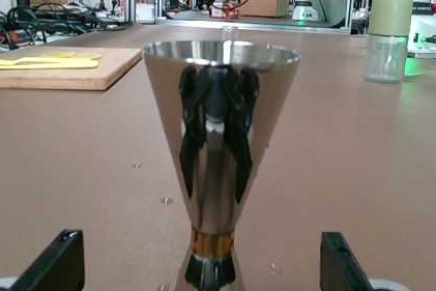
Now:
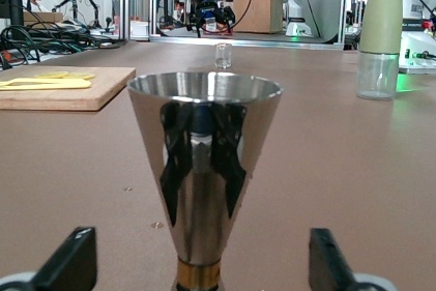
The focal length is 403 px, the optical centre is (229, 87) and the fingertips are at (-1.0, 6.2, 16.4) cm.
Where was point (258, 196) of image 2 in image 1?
[269, 174]
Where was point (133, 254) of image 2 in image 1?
[143, 228]
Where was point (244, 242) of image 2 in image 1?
[255, 219]
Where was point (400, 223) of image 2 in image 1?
[409, 202]
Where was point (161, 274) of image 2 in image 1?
[171, 248]
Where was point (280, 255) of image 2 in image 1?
[289, 231]
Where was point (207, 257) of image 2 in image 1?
[221, 227]
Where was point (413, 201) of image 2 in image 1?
[422, 181]
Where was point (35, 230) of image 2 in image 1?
[44, 205]
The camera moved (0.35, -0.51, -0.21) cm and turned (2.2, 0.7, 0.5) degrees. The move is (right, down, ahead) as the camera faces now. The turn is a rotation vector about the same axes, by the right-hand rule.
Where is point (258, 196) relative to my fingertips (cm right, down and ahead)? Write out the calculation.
In image 1: (269, 174)
Lens distortion: small
Corrected for the turn = (269, 174) rotated by (-2.2, -0.7, -0.5) degrees = (265, 190)
Shift in x = 265 - 258 = 7 px, too small to triangulate
Depth by eye ≈ 31.1 cm
Right of the camera = (x - centre x) · depth / focal length = (258 - 229) · 31.1 / 403 = 2.2 cm
Down from the camera = (y - centre y) · depth / focal length = (196 - 87) · 31.1 / 403 = 8.4 cm
From the fingertips = (right, down, depth) - fingertips = (2.2, 8.4, 31.1) - (-1.0, 6.2, 16.4) = (3.2, 2.2, 14.7) cm
Between the fingers? no
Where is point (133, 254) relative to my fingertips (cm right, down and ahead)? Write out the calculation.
In image 1: (143, 228)
Lens distortion: small
Corrected for the turn = (143, 228) rotated by (-2.2, -0.7, -0.5) degrees = (138, 247)
Shift in y = 247 - 254 = -7 px, too small to triangulate
Depth by eye ≈ 22.8 cm
Right of the camera = (x - centre x) · depth / focal length = (133 - 229) · 22.8 / 403 = -5.4 cm
Down from the camera = (y - centre y) · depth / focal length = (254 - 87) · 22.8 / 403 = 9.4 cm
From the fingertips = (right, down, depth) - fingertips = (-5.4, 9.4, 22.8) - (-1.0, 6.2, 16.4) = (-4.4, 3.2, 6.4) cm
Between the fingers? no
